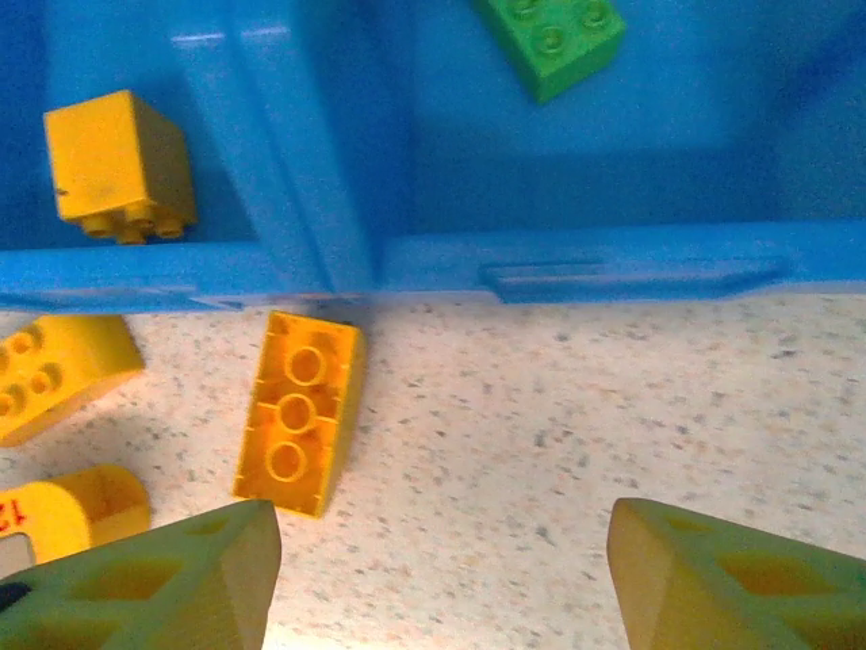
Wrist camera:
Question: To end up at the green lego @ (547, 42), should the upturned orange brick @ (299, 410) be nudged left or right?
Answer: right

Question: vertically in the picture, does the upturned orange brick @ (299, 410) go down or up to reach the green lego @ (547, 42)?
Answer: up

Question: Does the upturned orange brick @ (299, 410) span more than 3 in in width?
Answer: no

